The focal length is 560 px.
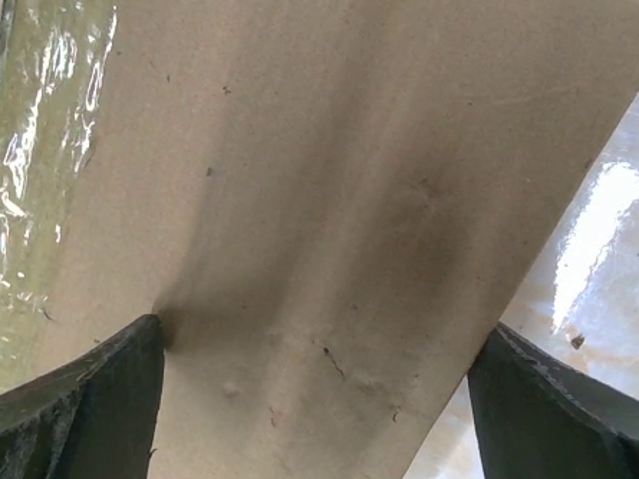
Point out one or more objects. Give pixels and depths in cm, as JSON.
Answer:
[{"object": "express box", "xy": [308, 174], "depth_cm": 12.4}]

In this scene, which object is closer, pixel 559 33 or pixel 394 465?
pixel 559 33

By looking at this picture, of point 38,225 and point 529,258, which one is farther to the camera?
point 38,225

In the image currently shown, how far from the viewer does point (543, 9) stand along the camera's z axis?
10.3 cm

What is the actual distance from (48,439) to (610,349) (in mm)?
138

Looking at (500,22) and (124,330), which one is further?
(124,330)

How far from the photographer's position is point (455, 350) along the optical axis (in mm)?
127

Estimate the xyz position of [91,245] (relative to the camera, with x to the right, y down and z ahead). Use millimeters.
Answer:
(-58, 2, 145)

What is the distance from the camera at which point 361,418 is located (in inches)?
5.41

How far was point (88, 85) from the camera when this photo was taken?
5.23 inches

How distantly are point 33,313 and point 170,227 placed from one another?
5.1 centimetres

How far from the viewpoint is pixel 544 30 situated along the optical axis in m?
0.10

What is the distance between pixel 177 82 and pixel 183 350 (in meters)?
0.07

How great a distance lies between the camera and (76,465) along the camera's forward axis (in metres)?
0.09

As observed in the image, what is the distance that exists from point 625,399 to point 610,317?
6.7 cm

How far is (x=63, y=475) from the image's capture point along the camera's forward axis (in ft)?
0.29

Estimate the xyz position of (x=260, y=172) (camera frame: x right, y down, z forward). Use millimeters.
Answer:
(-13, -15, 127)

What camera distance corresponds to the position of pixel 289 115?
0.12 meters
